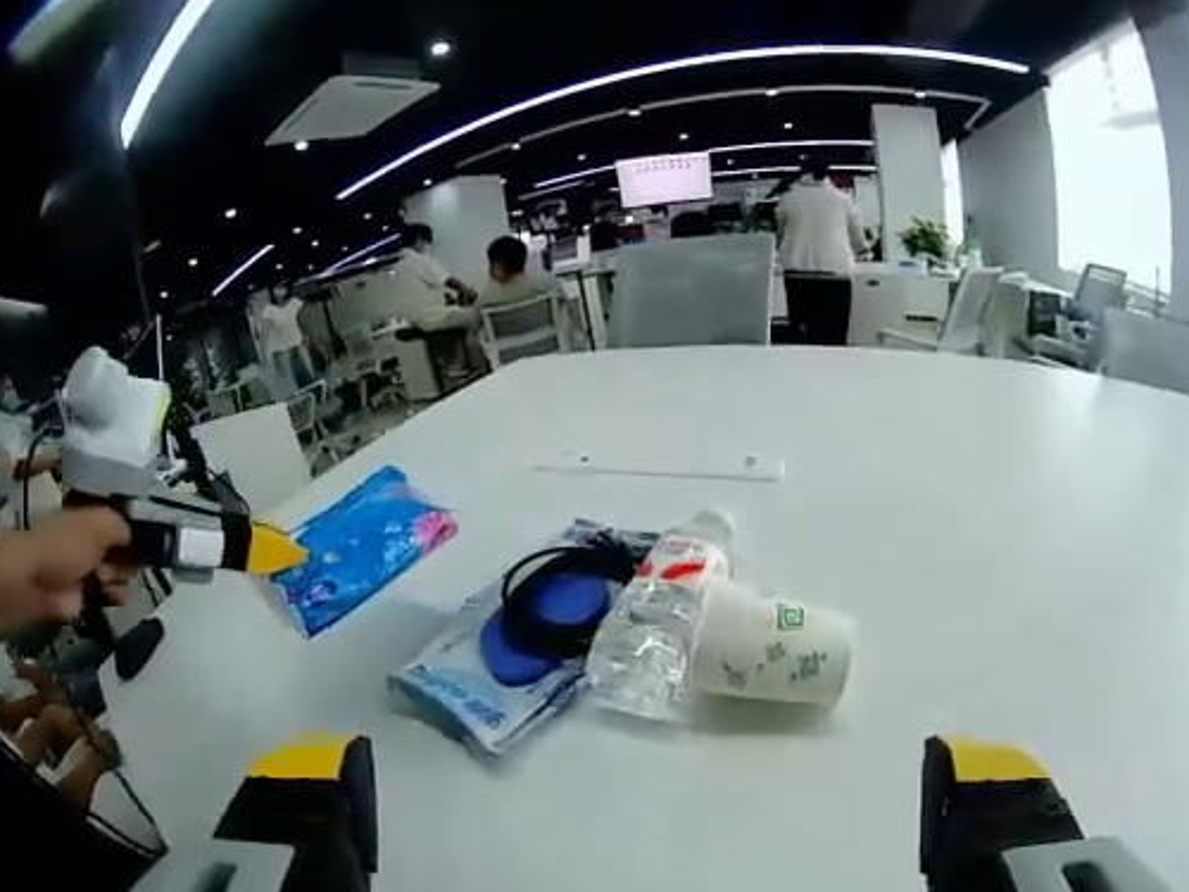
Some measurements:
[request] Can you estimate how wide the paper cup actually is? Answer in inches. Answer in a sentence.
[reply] The true width of the paper cup is 2.1 in.
